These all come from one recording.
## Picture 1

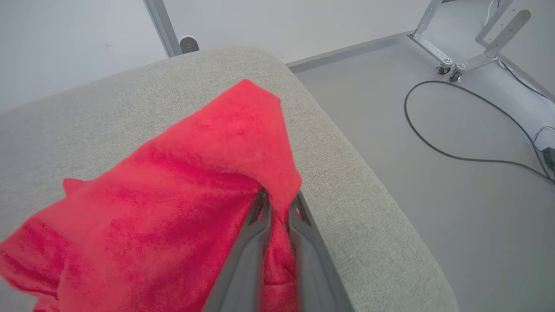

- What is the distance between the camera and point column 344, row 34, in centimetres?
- 74.1 cm
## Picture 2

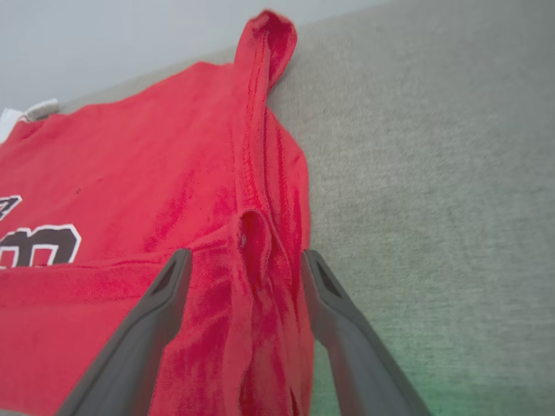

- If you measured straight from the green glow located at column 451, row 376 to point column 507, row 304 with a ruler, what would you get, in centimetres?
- 3.4 cm
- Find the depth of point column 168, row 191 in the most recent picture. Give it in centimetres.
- 15.7 cm
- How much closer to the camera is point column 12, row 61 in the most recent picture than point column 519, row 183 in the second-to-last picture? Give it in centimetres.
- 12.5 cm
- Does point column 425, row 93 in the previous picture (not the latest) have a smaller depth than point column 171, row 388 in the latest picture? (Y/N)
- N
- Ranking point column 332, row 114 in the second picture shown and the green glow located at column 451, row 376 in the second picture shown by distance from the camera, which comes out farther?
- point column 332, row 114 in the second picture shown
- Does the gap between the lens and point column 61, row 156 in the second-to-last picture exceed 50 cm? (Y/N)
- N
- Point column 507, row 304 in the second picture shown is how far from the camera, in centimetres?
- 11.2 cm
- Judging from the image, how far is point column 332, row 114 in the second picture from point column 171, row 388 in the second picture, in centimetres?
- 16.3 cm
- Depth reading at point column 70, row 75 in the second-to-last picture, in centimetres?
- 43.2 cm
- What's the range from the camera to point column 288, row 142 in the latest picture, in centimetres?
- 16.4 cm
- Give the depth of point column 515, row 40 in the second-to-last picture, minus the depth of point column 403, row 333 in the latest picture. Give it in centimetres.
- 51.3 cm
